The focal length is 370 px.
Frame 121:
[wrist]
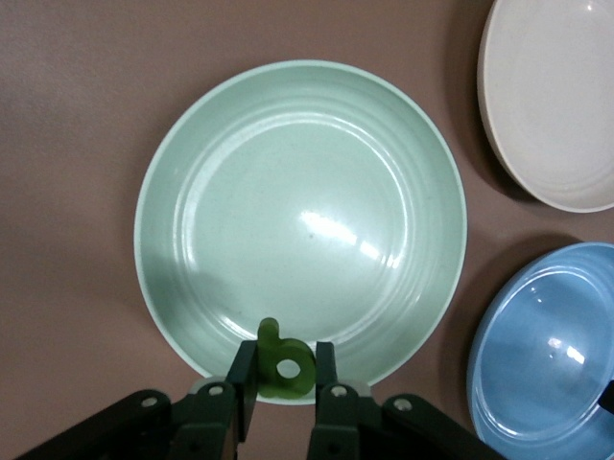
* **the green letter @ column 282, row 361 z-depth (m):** 0.146
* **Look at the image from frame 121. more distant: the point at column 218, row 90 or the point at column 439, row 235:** point at column 439, row 235
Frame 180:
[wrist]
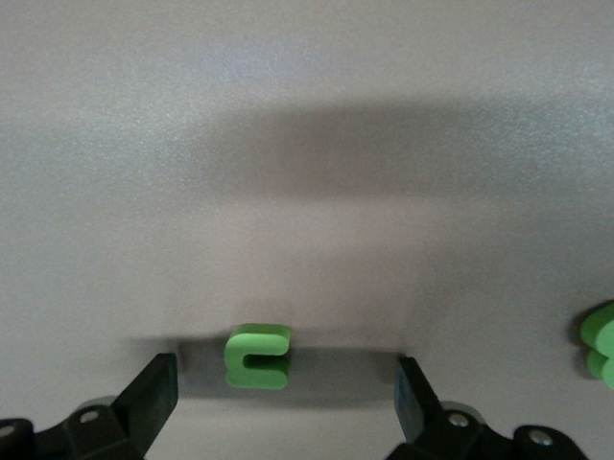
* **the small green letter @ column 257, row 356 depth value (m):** 0.147
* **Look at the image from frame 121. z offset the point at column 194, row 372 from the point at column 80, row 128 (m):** 0.033
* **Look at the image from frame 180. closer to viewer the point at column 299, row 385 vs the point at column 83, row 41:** point at column 83, row 41
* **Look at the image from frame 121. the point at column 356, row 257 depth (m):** 0.244
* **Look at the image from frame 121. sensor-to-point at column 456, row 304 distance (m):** 0.278
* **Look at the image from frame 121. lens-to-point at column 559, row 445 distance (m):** 0.321
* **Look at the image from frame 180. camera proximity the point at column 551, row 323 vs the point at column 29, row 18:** point at column 29, row 18
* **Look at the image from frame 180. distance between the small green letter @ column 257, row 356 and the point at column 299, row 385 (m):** 0.021
